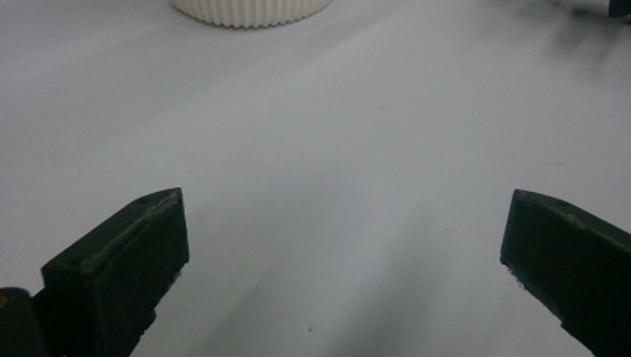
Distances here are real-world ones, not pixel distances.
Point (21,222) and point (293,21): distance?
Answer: 220 mm
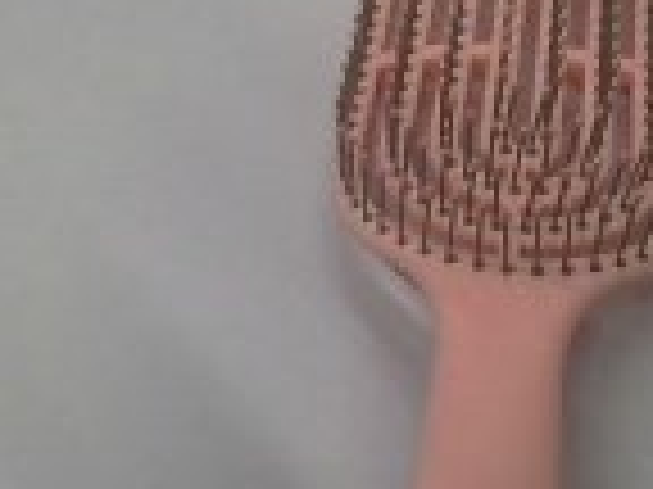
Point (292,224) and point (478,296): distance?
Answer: 51 mm
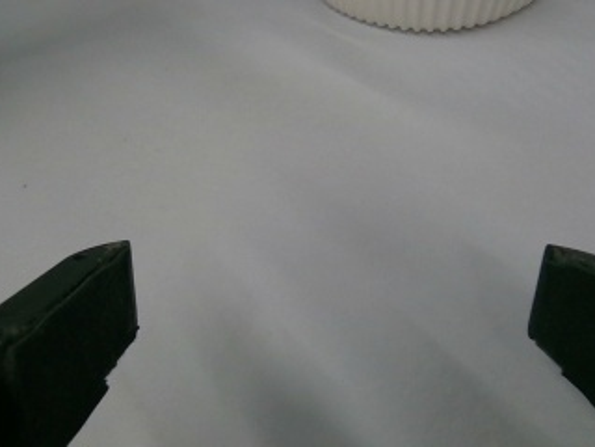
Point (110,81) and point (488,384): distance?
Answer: 252 mm
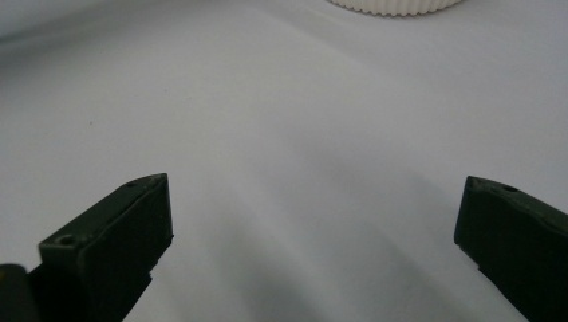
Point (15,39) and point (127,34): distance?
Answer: 127 mm
